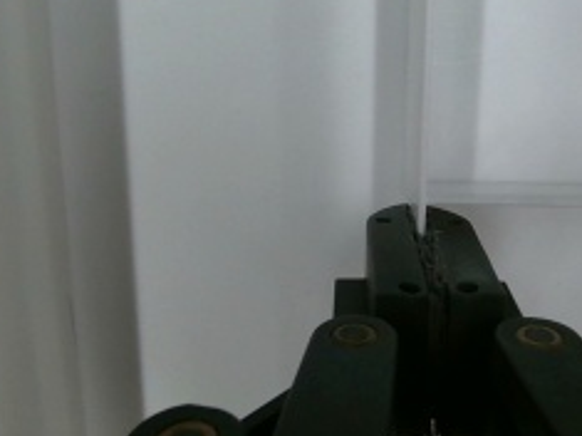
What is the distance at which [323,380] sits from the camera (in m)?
0.061

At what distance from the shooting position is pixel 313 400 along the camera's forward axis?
0.058m

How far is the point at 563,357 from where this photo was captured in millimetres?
62

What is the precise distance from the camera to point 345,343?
2.67 inches

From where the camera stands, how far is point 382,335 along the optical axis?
0.224 feet

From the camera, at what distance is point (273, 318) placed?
0.540 ft

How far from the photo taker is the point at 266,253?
0.530 feet
